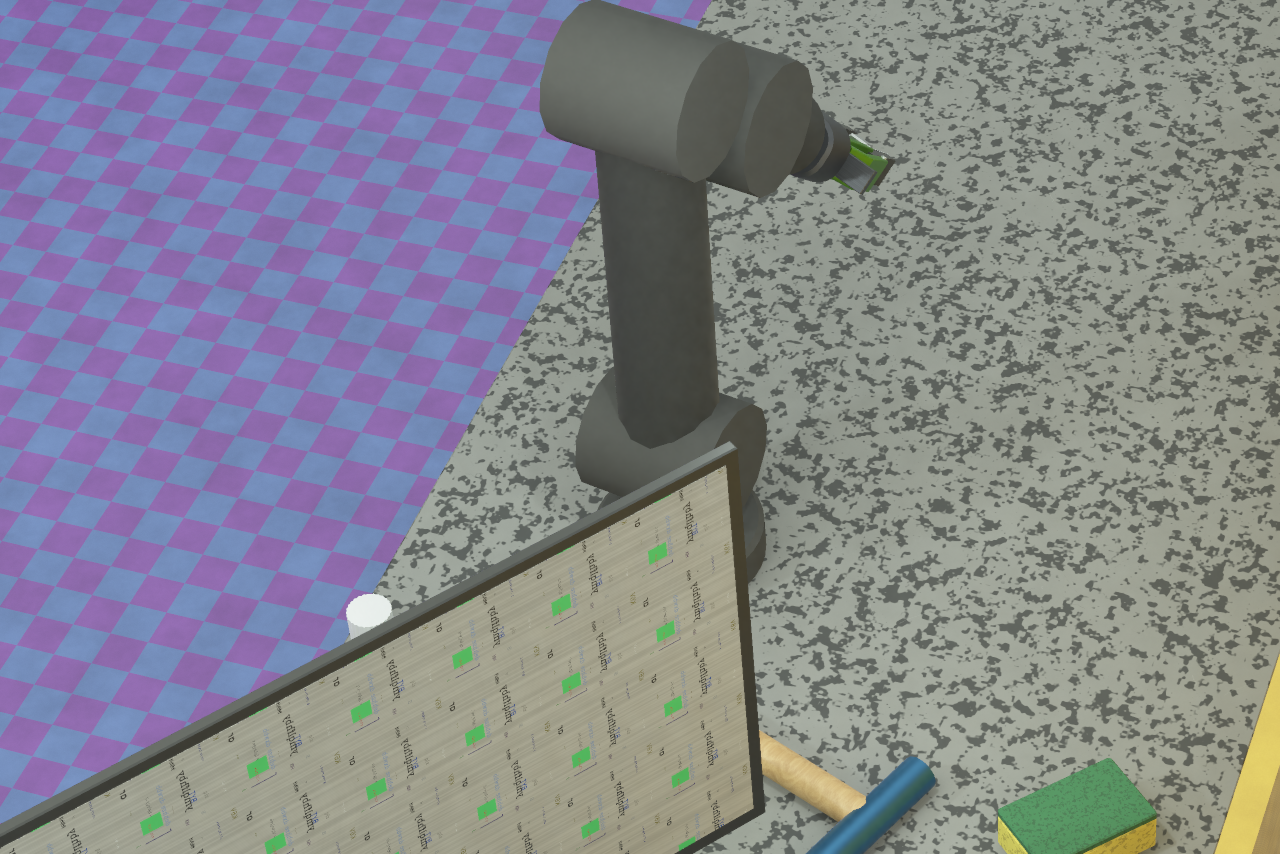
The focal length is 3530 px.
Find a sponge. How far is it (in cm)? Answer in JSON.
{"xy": [1080, 816], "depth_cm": 236.7}
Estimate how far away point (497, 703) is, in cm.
203.8
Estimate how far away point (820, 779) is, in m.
2.42
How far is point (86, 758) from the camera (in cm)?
342.0
